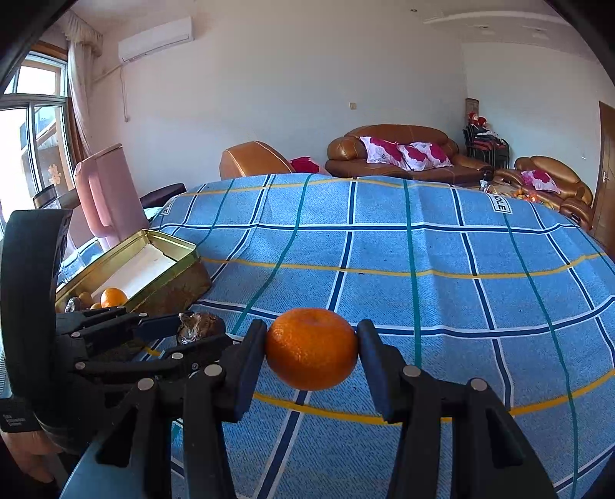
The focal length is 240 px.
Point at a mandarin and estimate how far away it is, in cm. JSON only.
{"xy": [310, 345], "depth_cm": 9.8}
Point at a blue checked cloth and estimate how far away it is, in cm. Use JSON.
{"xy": [509, 297], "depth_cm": 18.0}
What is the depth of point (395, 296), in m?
0.215
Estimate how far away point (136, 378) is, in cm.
8.5
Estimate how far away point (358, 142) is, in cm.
223.9
